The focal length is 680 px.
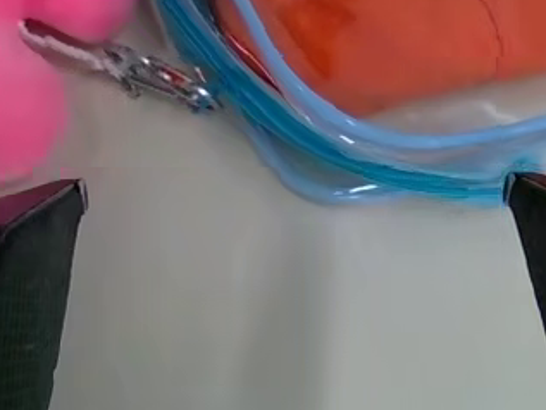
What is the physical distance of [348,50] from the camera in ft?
0.564

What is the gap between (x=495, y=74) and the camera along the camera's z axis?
0.181m

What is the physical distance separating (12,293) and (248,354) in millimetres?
109

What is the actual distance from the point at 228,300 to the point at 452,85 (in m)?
0.082

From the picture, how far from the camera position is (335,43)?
0.171m

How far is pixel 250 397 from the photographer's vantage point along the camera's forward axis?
0.568ft

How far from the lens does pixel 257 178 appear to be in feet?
0.628

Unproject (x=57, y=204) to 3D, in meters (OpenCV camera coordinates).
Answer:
(-0.029, 0.000, 0.090)

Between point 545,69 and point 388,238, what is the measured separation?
64mm

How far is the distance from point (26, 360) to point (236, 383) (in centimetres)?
10.1

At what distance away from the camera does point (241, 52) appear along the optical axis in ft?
0.554

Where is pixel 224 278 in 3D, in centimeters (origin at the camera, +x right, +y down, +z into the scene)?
(-1.3, 1.9, 18.2)

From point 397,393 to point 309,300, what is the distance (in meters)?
0.032

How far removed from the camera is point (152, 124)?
193mm

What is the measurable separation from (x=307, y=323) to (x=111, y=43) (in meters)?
0.090

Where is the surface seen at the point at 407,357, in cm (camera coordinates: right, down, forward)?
(3.4, 3.9, 17.8)

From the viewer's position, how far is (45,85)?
15.6 cm

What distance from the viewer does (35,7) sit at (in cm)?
15.6
